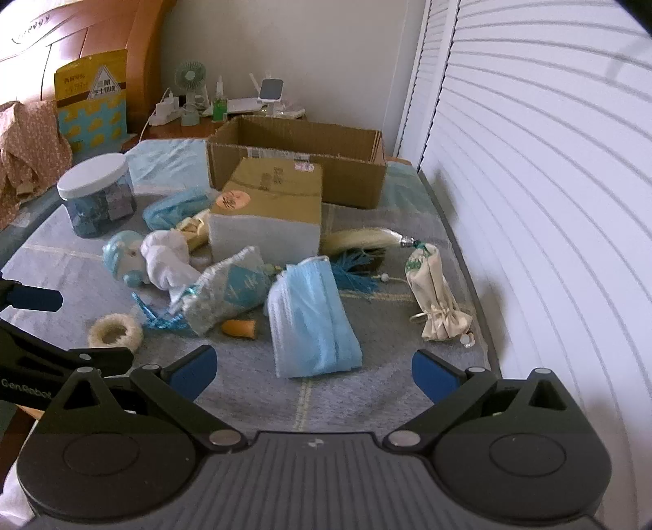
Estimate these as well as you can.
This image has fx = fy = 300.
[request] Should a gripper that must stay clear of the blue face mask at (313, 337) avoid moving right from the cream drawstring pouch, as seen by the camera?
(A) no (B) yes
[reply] A
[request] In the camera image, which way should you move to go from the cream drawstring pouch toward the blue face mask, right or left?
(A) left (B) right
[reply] A
